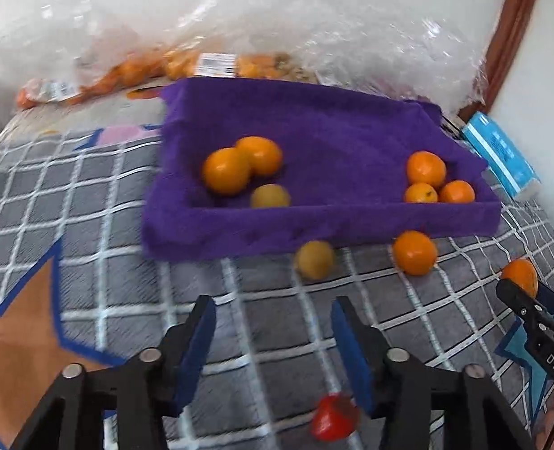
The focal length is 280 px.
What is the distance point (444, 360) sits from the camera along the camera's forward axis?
0.14 metres

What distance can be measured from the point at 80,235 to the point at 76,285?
1.56 inches

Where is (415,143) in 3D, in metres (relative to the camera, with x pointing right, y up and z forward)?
(0.186, 0.111, 0.327)

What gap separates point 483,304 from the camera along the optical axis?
0.597ft

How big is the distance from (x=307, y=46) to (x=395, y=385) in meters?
0.41

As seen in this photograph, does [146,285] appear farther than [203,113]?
No

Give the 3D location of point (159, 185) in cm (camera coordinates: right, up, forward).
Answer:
(-6.7, 2.3, 14.7)

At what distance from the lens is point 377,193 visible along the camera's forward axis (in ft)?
0.79

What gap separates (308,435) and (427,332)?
0.11 meters

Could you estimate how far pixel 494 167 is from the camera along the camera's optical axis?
0.34m

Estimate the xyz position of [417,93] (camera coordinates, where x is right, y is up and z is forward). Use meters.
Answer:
(0.235, 0.220, 0.380)

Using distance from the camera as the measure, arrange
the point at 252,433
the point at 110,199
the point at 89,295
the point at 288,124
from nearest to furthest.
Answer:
the point at 252,433 → the point at 89,295 → the point at 110,199 → the point at 288,124

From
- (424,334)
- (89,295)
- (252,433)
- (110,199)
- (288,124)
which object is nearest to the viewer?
(252,433)

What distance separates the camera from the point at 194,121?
21.7 centimetres

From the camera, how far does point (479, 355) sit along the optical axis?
148mm

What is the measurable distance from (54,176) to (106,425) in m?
0.21

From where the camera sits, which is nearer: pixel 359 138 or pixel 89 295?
pixel 89 295

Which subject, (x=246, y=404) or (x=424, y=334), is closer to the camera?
(x=246, y=404)

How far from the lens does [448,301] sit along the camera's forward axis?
18.1 centimetres

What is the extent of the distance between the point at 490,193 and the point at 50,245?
42.1 centimetres

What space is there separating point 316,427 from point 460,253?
0.20 meters

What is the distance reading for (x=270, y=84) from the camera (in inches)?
11.28

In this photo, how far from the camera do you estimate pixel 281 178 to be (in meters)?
0.23
